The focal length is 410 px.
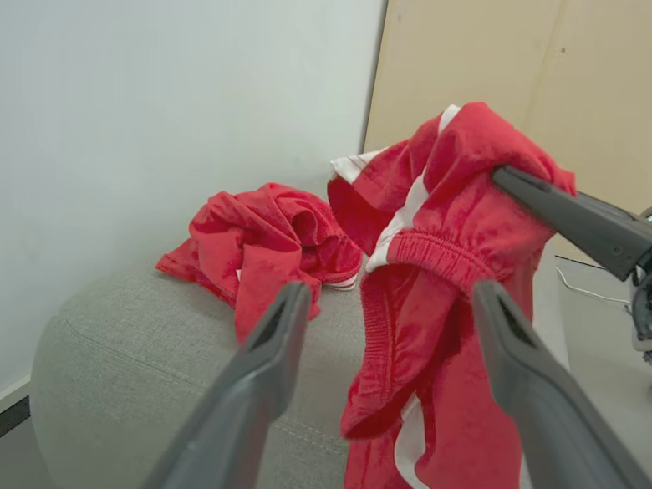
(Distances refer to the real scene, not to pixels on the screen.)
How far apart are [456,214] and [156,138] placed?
69.0 cm

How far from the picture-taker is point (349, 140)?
1553 mm

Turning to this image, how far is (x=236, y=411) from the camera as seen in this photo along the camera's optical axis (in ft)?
0.244

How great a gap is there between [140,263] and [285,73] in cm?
72.8

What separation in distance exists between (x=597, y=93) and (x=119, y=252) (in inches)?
56.74

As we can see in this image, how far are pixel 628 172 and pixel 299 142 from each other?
1108mm

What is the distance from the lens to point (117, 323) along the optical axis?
1.354 feet

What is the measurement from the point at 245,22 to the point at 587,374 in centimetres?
109.9

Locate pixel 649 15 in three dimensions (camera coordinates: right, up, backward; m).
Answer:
(0.986, 0.710, -1.120)

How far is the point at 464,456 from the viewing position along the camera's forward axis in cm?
21.9

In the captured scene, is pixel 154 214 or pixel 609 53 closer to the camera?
pixel 154 214

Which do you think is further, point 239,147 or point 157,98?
point 239,147

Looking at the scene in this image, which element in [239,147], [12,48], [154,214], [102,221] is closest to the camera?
[12,48]

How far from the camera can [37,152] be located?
59.3 centimetres

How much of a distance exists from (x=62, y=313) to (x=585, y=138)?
1505 mm

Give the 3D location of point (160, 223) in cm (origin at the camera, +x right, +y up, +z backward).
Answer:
(-31.6, 3.9, -83.6)

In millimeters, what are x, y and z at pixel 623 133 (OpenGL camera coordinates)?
(993, 377, -1244)

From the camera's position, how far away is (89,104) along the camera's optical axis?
0.638 m

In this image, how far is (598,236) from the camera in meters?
0.176

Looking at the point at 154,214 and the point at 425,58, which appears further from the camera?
the point at 425,58

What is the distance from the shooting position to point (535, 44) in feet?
4.203

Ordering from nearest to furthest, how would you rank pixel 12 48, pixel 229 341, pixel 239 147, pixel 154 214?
pixel 229 341 < pixel 12 48 < pixel 154 214 < pixel 239 147

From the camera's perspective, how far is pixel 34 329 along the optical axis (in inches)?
25.96
